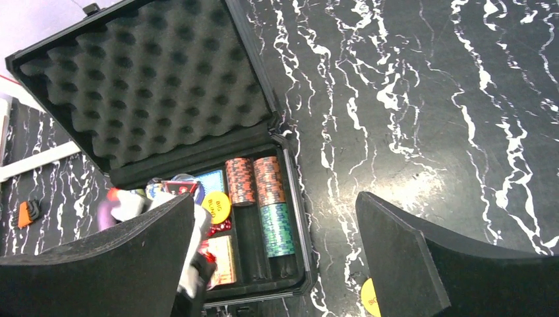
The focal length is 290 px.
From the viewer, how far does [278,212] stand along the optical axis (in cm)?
38.8

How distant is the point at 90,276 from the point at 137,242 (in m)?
0.021

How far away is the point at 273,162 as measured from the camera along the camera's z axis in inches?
16.13

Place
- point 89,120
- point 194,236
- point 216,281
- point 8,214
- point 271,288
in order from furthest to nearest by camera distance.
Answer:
point 8,214, point 89,120, point 216,281, point 271,288, point 194,236

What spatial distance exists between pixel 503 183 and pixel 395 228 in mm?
344

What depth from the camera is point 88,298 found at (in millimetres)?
65

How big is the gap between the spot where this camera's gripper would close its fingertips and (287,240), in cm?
24.5

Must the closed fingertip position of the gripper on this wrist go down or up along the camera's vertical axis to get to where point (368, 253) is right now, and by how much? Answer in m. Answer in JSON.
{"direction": "down", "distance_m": 0.024}

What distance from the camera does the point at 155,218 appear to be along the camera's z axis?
0.104 metres

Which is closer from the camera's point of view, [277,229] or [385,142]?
[277,229]

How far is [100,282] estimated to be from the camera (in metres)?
0.070

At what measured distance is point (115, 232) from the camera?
3.62 inches

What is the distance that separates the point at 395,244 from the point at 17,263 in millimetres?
101

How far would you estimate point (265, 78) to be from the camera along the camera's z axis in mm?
382

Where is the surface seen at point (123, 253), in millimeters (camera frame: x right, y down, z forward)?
(-44, 26, 80)

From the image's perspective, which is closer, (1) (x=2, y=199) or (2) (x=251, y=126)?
(2) (x=251, y=126)

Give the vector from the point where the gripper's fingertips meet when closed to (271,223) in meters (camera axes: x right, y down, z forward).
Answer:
(-0.003, 0.066, 0.235)

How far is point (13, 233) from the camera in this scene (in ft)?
1.993

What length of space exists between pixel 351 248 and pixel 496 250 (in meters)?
0.334

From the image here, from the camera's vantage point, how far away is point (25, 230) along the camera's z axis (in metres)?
0.599

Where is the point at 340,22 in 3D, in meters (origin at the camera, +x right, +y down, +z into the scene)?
(0.101, -0.233, 0.477)

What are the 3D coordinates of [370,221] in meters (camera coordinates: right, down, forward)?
(0.040, 0.026, 0.126)

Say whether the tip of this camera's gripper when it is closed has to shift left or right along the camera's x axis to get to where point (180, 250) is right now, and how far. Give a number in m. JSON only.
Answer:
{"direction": "left", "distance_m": 0.036}

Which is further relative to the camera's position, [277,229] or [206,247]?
[206,247]

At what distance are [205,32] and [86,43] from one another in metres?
0.159

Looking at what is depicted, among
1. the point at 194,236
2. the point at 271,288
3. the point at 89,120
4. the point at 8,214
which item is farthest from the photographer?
the point at 8,214

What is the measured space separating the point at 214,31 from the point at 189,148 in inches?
7.12
